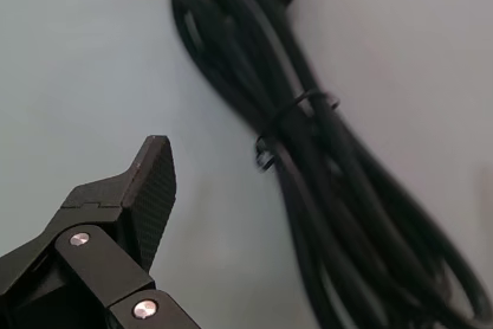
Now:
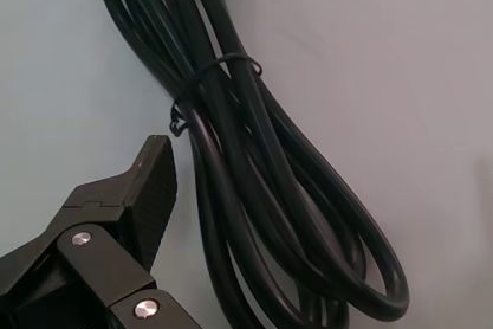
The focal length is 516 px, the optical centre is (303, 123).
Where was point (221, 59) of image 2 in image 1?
[302, 96]
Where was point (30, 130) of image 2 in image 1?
[117, 164]
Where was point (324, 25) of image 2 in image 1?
[389, 50]
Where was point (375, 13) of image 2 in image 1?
[438, 36]
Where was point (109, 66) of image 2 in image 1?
[186, 100]
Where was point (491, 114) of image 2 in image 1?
out of view
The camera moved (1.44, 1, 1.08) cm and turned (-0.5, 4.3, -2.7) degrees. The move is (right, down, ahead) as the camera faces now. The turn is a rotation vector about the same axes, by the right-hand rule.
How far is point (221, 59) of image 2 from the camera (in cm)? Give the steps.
Match in image 1: (302, 96)
Lens distortion: small
Without the rotation = (302, 96) rotated by (0.5, -4.3, 2.7) degrees = (265, 90)
Disparity in x = 265 - 221 = 44 px
Pixels from centre = 265 - 303 = -38 px
Depth = (focal length × move right - pixels from centre × move ahead) / disparity = (516 × 1.44 - (-38) × 1.08) / 44 = (743.04 - (-41.04)) / 44 = 784.08 / 44 = 17.8 cm
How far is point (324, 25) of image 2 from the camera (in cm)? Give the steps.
Match in image 1: (389, 50)
Lens distortion: small
Without the rotation = (389, 50) rotated by (0.5, -4.3, 2.7) degrees = (353, 49)
Disparity in x = 353 - 324 = 29 px
Pixels from centre = 353 - 303 = 50 px
Depth = (focal length × move right - pixels from centre × move ahead) / disparity = (516 × 1.44 - 50 × 1.08) / 29 = (743.04 - 54) / 29 = 689.04 / 29 = 23.8 cm
